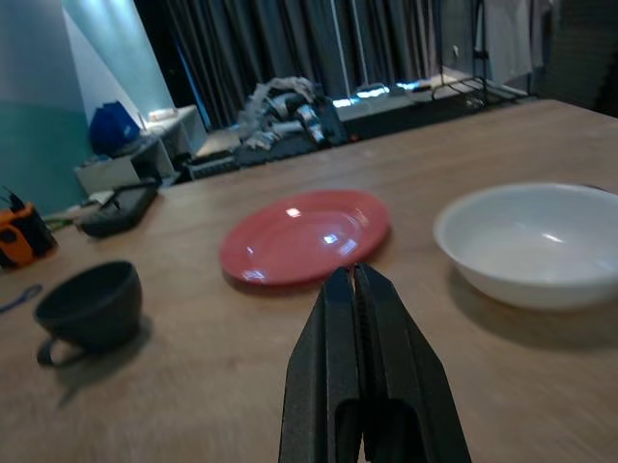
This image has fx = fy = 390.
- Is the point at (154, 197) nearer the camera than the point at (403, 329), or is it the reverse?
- the point at (403, 329)
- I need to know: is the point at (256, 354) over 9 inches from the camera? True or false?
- true
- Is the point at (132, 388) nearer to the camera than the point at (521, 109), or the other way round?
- the point at (132, 388)
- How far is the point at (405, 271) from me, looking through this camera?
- 15.2 inches
